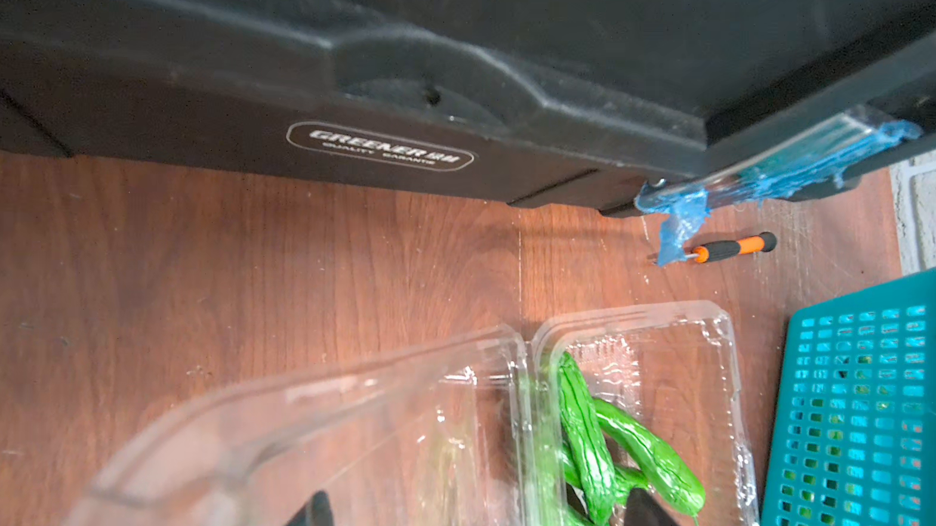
[request] Fingertips to the black toolbox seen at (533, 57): how far? I need it in centimeters. Digits only.
[reply] 9.3
[request] What's the forward offset of the teal perforated basket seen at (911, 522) from the fingertips along the tool axis? I need it in centimeters. Digits only.
[reply] 7.5
[request] Please give the horizontal and the vertical move that line up the jaws with the teal perforated basket. I need it in centimeters. Digits only. Count right and up as positive.
[reply] (23.5, -12.7)
[request] how far forward must the claw go to be level with the orange-and-black tool handle
I need it in centimeters. Digits only.
[reply] 20.4
[request] Does the end effector have to travel left to line up with the orange-and-black tool handle? Write 1 for yes and 0 for no.
[reply] 0
